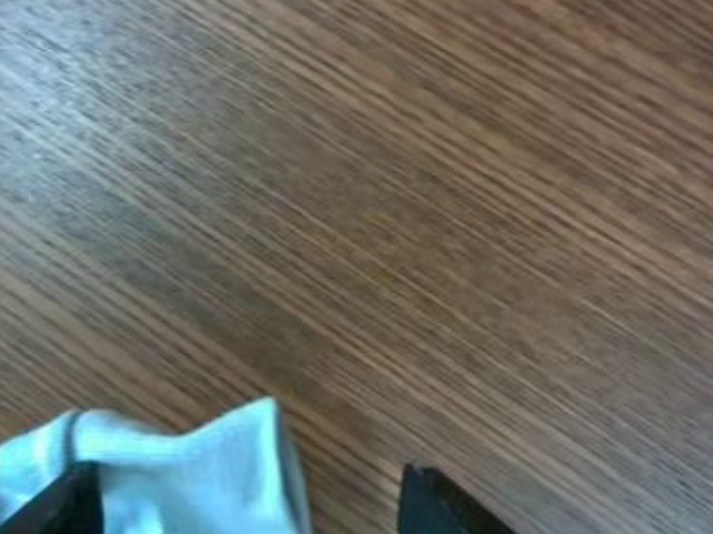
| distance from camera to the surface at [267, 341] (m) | 0.124 |
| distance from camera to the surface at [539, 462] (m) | 0.124 |
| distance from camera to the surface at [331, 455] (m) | 0.124 |
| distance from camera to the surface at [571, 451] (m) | 0.125 |
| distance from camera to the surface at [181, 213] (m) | 0.124 |
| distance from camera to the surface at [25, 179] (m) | 0.123 |
